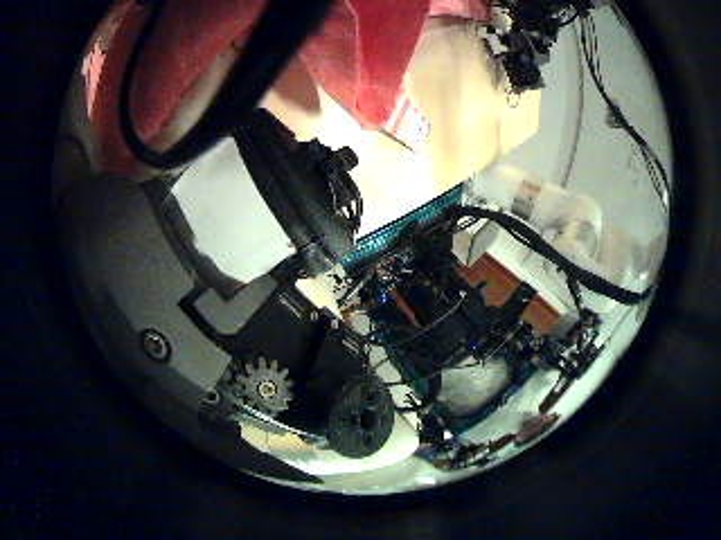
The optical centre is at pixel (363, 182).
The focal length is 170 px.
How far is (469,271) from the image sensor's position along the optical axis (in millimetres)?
1251

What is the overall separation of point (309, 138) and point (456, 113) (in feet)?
0.66

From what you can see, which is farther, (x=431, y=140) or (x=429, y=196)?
(x=429, y=196)

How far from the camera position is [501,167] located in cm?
31.5

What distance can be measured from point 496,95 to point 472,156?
0.13 m

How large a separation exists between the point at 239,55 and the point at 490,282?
181.1cm

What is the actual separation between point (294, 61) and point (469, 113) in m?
0.25

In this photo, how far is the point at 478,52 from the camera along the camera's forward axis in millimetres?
188

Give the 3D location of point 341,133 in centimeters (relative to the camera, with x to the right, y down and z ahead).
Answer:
(-2.1, -4.7, 16.2)

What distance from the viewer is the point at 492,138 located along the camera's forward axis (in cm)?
28.1

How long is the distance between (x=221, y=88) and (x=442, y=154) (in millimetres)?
269

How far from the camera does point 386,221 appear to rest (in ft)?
0.79

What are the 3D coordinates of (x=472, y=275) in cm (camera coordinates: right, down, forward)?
(95.6, 82.1, 121.6)

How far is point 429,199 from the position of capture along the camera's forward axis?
26.1cm

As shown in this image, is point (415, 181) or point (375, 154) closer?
point (375, 154)

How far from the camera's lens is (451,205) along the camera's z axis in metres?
0.39

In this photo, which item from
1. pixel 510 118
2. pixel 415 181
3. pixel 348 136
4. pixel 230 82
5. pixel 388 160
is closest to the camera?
pixel 230 82

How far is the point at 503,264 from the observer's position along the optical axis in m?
1.12

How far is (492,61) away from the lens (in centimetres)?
20.6

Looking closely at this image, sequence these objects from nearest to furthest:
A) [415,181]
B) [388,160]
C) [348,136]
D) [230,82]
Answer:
1. [230,82]
2. [348,136]
3. [388,160]
4. [415,181]

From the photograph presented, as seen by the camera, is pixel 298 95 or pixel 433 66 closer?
pixel 298 95

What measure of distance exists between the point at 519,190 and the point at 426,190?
0.707ft

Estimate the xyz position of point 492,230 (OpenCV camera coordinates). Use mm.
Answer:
(968, 362, 1057)
